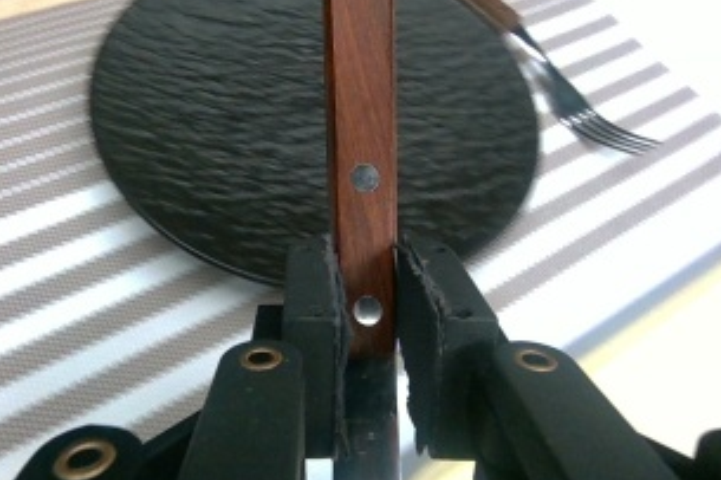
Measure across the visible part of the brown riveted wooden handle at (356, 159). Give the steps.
Physical span ~ 1.2 cm
Opposite edges: (329, 159), (395, 159)
Span in pixels = 395 - 329 = 66 px
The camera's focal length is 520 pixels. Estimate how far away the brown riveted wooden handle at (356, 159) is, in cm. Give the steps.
Distance from the camera = focal length * physical span / span in pixels = 520 * 1.2 / 66 = 9.5 cm
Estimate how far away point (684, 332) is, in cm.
22.7
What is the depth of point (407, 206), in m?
0.227
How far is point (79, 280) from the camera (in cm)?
20.3
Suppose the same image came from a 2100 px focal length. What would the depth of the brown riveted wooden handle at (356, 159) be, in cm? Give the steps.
Distance from the camera = focal length * physical span / span in pixels = 2100 * 1.2 / 66 = 38.2 cm
